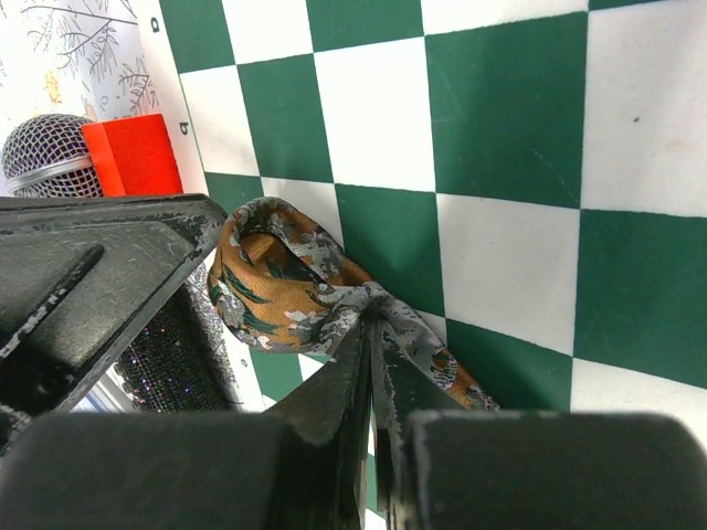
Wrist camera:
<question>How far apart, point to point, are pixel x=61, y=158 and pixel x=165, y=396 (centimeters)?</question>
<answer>A string stretched from pixel x=61, y=158 to pixel x=165, y=396 would measure 12.2 centimeters.</answer>
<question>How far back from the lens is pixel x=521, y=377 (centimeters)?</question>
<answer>The z-distance from the camera to pixel x=521, y=377 is 12.7 centimeters.</answer>
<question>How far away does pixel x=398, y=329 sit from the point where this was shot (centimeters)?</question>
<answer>Pixel x=398, y=329 is at a depth of 14.1 centimeters.</answer>
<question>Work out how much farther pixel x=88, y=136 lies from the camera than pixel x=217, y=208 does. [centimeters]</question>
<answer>With pixel x=217, y=208 set to zero depth, pixel x=88, y=136 sits at 5.3 centimeters.</answer>
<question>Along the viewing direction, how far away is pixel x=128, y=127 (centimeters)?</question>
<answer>Pixel x=128, y=127 has a depth from the camera of 19.6 centimeters.</answer>
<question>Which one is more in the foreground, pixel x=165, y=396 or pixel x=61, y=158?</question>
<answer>Of the two, pixel x=165, y=396 and pixel x=61, y=158, the one nearest the camera is pixel x=61, y=158.</answer>
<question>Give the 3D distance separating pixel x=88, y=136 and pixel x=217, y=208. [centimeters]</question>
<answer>Going straight from pixel x=88, y=136 to pixel x=217, y=208 covers 9.3 centimeters.</answer>
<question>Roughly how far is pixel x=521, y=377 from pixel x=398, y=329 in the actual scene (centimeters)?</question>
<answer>Pixel x=398, y=329 lies at a distance from pixel x=521, y=377 of about 3.7 centimeters.</answer>
